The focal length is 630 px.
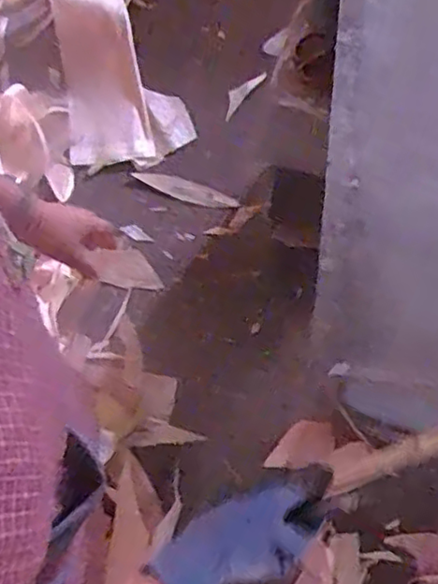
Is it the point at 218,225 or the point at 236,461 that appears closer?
the point at 236,461

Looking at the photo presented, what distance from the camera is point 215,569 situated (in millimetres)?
1313

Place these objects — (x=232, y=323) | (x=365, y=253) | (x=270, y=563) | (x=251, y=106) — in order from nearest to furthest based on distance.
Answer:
(x=365, y=253)
(x=270, y=563)
(x=232, y=323)
(x=251, y=106)

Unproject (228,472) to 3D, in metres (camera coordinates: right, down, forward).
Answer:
(0.022, 0.397, 1.386)

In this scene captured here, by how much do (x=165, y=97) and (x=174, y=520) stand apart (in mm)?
1085

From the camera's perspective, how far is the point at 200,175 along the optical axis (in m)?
1.646

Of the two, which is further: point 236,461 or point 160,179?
point 160,179

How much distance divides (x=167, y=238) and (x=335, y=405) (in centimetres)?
58.3

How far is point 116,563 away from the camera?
4.311 ft

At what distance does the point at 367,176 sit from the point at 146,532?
3.118 ft

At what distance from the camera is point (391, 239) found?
2.347 feet

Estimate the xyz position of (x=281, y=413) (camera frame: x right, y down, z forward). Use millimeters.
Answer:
(140, 273, 1415)

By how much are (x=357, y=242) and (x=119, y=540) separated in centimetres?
92.5

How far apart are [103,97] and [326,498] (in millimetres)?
1173

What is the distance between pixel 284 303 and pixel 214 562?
600 millimetres

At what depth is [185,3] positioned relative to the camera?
1.896 meters

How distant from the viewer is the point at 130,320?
1529 mm

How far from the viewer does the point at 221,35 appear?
1833mm

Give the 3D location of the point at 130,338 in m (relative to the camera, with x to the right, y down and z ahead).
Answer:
(-0.210, 0.110, 1.510)

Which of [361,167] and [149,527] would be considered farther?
[149,527]

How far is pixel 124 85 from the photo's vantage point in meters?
1.735

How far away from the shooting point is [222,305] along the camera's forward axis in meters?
1.528

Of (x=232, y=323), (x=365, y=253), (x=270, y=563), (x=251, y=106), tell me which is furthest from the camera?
(x=251, y=106)
